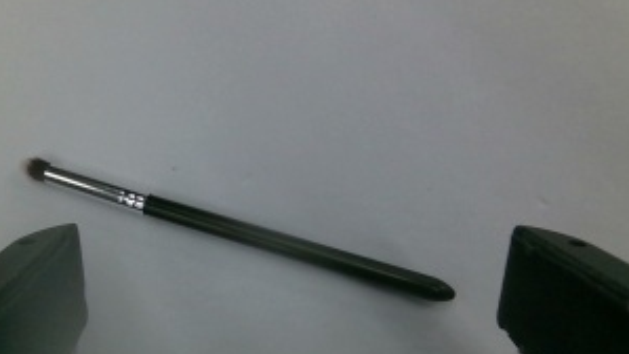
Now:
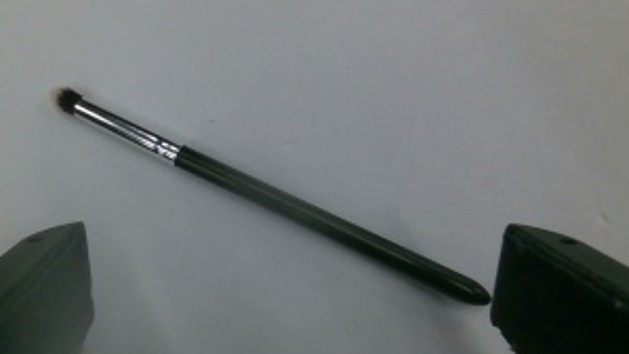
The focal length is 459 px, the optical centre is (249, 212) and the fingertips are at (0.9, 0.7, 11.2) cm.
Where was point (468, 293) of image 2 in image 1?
[434, 292]
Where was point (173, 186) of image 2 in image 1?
[144, 233]
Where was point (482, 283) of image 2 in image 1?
[446, 280]
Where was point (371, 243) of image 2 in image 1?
[336, 258]
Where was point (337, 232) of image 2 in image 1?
[302, 252]
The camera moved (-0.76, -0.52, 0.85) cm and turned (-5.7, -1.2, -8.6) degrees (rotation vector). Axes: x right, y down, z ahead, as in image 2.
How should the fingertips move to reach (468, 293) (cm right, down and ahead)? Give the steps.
In image 1: (434, 292)
Lens distortion: small
Without the rotation = (434, 292) rotated by (5.7, 1.2, 8.6) degrees = (432, 273)
Shift in x = 432 − 468 = -36 px
Pixels from centre = 432 − 249 = 183 px
Depth = (focal length × move right − pixels from centre × move ahead) / shift = (459 × (-0.76) − 183 × 0.85) / (-36) = (-348.84 − 155.55) / (-36) = -504.39 / (-36) = 14.0 cm
Right of the camera = (x − centre x) × depth / focal length = (468 − 249) × 14.0 / 459 = 6.7 cm
Down from the camera = (y − centre y) × depth / focal length = (293 − 212) × 14.0 / 459 = 2.5 cm
From the fingertips = (right, down, depth) − fingertips = (6.7, 2.5, 14.0) − (0.9, 0.7, 11.2) = (5.8, 1.8, 2.8) cm
Between the fingers? no
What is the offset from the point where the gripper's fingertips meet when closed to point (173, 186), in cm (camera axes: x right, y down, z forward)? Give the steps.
In image 1: (144, 233)
Lens distortion: small
Without the rotation = (144, 233) rotated by (5.7, 1.2, 8.6) degrees = (155, 172)
Shift in x = 155 − 173 = -18 px
Pixels from centre = 155 − 249 = -94 px
Depth = (focal length × move right − pixels from centre × move ahead) / shift = (459 × (-0.76) − (-94) × 0.85) / (-18) = (-348.84 − (-79.9)) / (-18) = -268.94 / (-18) = 14.9 cm
Right of the camera = (x − centre x) × depth / focal length = (173 − 249) × 14.9 / 459 = -2.5 cm
Down from the camera = (y − centre y) × depth / focal length = (186 − 212) × 14.9 / 459 = -0.8 cm
From the fingertips = (right, down, depth) − fingertips = (-2.5, -0.8, 14.9) − (0.9, 0.7, 11.2) = (-3.4, -1.5, 3.7) cm
Between the fingers? no
